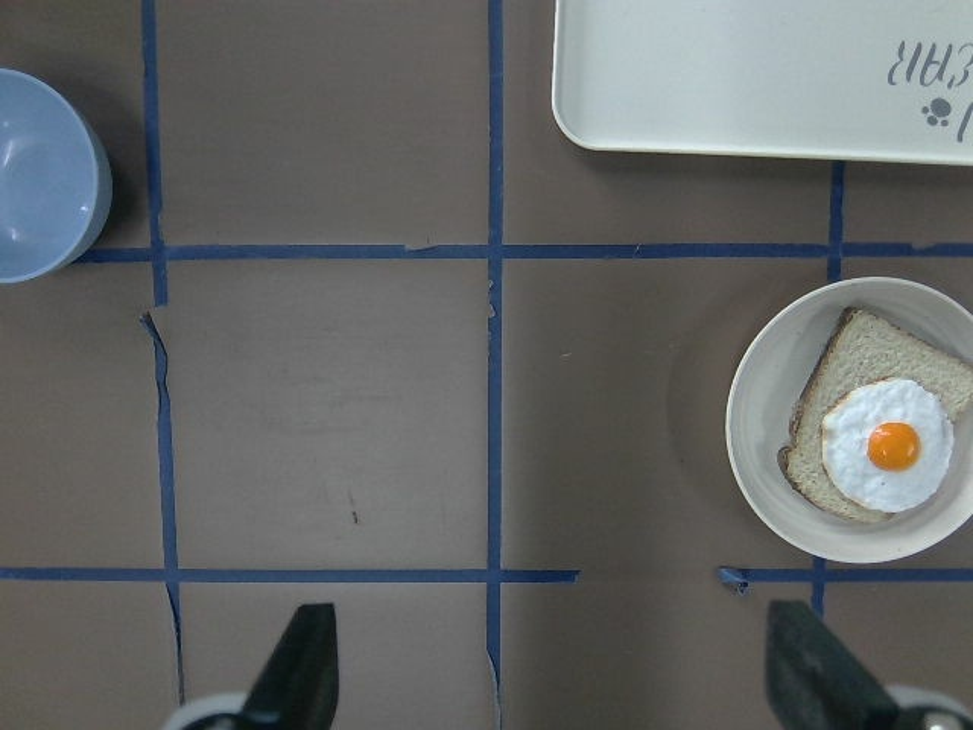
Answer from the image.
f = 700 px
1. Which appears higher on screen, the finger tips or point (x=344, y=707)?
the finger tips
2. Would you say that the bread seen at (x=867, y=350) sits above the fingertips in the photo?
yes
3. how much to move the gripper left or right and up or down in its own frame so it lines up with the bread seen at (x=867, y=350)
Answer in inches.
right: 9.8, up: 1.4
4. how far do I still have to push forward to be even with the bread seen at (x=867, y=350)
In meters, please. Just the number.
0.330
